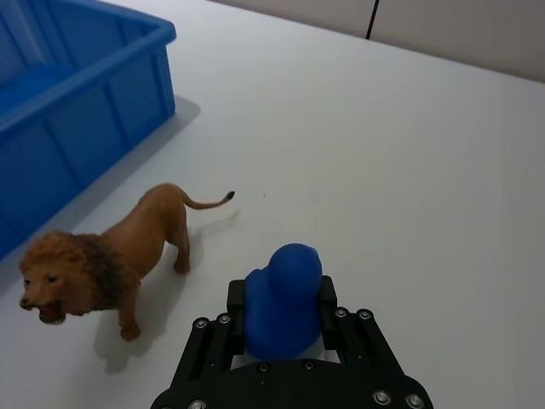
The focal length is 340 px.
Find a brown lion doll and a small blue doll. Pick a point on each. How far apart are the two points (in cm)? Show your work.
Brown lion doll: at (103, 267), depth ≈ 13.2 cm
Small blue doll: at (285, 294), depth ≈ 15.0 cm
Difference in the image plane ≈ 7.4 cm
Depth difference = 15.0 - 13.2 = 1.8 cm
Straight-line distance = √(difference in the image plane² + depth difference²) = √(7.4² + 1.8²) = 7.6 cm
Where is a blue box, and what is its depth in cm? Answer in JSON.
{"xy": [77, 101], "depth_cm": 19.5}
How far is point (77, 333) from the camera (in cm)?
16.9
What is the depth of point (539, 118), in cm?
31.8
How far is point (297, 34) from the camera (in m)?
0.406
